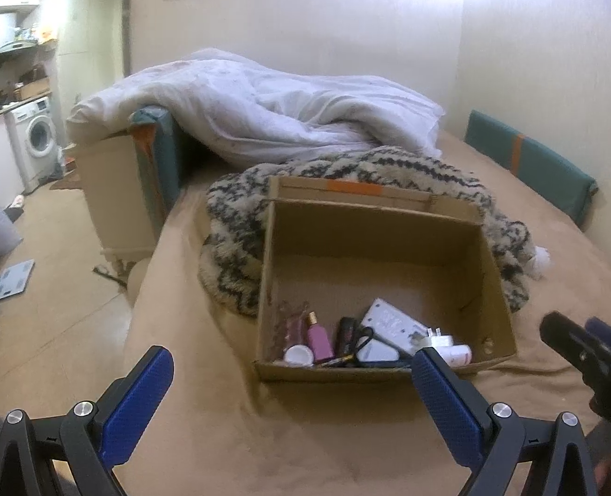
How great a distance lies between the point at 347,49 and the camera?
138.9 cm

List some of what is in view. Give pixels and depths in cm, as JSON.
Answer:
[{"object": "pink bottle", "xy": [319, 340], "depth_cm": 31.7}, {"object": "open box", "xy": [381, 373], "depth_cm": 23.8}, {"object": "patterned blanket", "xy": [231, 237], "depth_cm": 37.8}, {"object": "white jar", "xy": [298, 354], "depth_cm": 25.7}, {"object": "bed", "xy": [211, 440], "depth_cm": 22.1}]

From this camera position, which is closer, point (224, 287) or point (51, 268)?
point (224, 287)

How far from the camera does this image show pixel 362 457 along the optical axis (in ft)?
0.727

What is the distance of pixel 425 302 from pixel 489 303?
95 millimetres

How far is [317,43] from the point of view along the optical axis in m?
1.355

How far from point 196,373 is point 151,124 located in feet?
1.478

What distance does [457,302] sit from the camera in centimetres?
37.3

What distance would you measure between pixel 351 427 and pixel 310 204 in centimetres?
24.6

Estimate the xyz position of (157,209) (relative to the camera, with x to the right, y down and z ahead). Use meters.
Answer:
(-0.326, -0.088, 0.571)

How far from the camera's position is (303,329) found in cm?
33.0

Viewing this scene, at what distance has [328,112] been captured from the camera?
745 millimetres

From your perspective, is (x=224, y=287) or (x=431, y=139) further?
(x=431, y=139)

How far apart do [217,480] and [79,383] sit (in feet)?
2.574

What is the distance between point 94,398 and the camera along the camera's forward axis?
59.2 centimetres

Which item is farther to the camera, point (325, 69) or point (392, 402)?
point (325, 69)

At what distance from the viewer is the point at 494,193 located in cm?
85.2

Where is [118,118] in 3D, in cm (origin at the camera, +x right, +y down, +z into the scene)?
(-44.1, -32.0, 52.8)
